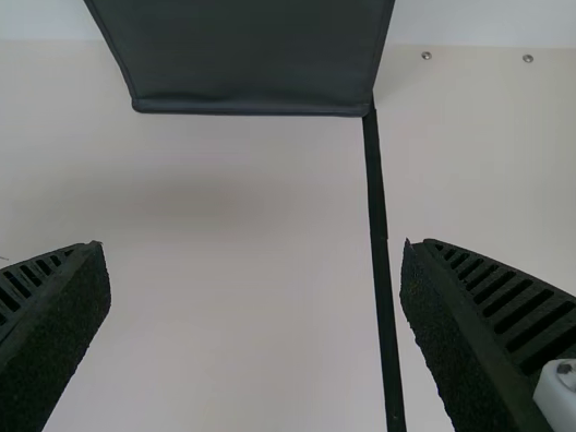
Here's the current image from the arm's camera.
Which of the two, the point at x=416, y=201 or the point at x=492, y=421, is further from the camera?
The point at x=416, y=201
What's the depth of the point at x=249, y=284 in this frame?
Around 44.5 centimeters
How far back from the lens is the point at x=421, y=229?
Around 47.6 centimeters
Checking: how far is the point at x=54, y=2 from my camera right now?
Around 54.0 centimeters
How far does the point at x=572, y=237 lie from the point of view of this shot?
Around 47.5 centimeters
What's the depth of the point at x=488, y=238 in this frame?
Around 47.2 centimeters
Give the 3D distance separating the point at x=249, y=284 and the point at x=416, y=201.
Around 21.1 centimeters
